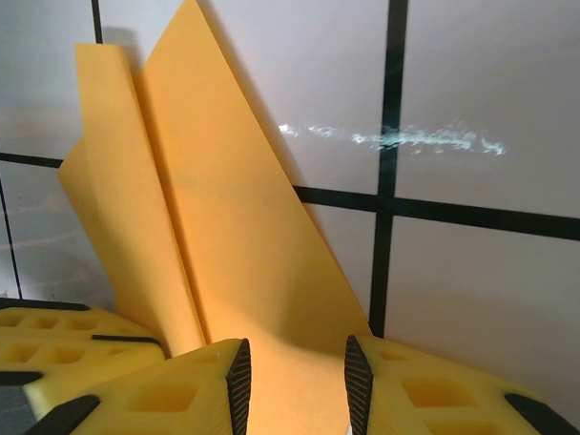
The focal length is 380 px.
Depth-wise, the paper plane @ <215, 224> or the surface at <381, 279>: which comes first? I'd say the surface at <381, 279>.
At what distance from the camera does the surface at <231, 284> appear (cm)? 11.1 cm.
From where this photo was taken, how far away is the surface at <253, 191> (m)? Roughly 0.100 m from the viewpoint.
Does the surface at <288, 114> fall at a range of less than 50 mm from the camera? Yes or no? no
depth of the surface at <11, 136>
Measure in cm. 17.1 cm.
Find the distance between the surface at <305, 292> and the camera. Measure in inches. It's about 3.8 in away.
